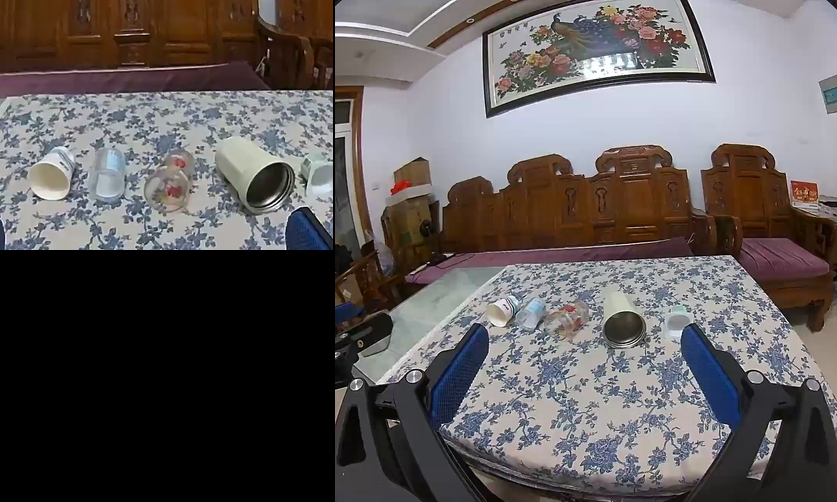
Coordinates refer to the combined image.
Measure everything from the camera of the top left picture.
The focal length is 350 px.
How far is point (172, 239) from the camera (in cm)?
47.2
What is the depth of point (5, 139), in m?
0.740
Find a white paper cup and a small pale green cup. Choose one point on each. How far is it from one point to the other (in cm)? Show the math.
White paper cup: pixel (51, 172), depth ≈ 54.1 cm
Small pale green cup: pixel (320, 175), depth ≈ 54.5 cm
Difference across the image ≈ 45.3 cm
Depth difference = 54.5 − 54.1 = 0.4 cm
Straight-line distance = √(difference across the image² + depth difference²) = √(45.3² + 0.4²) = 45.3 cm
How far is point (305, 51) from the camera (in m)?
1.029
